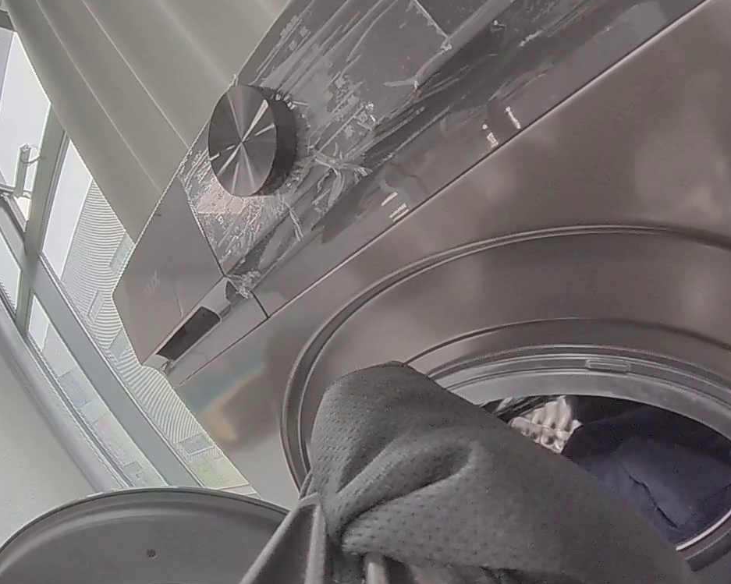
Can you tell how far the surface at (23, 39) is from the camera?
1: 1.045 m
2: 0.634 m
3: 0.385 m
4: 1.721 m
1
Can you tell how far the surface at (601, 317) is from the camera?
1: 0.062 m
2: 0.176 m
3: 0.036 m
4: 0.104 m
2
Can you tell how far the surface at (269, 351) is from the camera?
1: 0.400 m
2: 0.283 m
2
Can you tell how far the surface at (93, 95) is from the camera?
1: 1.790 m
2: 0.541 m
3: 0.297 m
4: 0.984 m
4
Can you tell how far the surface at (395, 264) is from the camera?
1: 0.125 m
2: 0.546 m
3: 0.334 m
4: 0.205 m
4
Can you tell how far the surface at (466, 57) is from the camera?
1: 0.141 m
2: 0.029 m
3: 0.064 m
1
